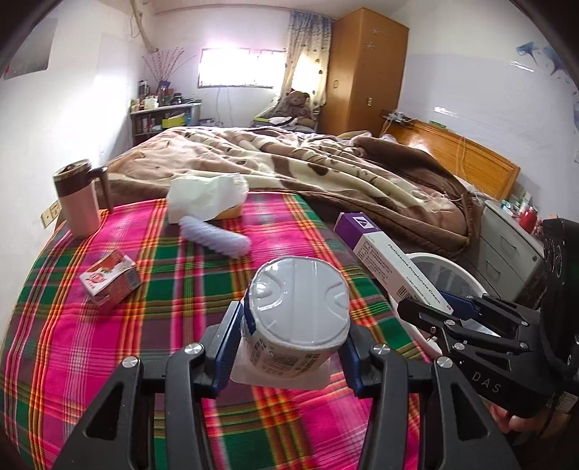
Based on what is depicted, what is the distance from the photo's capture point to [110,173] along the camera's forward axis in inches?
20.94

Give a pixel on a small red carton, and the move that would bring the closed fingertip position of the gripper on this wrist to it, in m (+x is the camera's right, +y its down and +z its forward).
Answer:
[110, 280], offset (-0.201, 0.000, 0.065)

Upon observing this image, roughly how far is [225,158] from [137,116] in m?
1.813

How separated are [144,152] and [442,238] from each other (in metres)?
1.216

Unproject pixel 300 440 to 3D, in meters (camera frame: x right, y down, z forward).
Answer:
(0.012, 0.158, 0.133)

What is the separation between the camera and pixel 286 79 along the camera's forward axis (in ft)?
6.399

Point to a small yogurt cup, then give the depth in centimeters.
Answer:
(298, 307), 8.7 centimeters

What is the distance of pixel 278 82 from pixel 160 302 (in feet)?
8.974

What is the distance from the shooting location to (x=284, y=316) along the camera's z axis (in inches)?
3.30

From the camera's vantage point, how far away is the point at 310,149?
0.926m

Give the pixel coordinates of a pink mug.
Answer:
(79, 197)

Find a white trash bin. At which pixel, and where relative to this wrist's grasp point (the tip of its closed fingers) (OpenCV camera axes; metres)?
[452,278], offset (0.339, 0.024, 0.229)

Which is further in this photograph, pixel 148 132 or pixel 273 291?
pixel 148 132

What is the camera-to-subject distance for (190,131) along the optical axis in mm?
1235

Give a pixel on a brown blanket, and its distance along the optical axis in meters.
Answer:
[325, 169], 0.746 meters

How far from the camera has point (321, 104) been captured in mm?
2193

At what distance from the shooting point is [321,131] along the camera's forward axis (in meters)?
2.347

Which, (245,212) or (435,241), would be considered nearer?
(245,212)

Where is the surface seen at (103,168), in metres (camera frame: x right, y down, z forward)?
(-0.322, -0.143, 0.274)

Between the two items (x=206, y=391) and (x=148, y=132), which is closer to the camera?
(x=206, y=391)

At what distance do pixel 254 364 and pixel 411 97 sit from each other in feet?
7.773

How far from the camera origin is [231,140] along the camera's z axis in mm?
1129

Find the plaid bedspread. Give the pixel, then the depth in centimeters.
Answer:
(144, 325), 19.9 centimeters
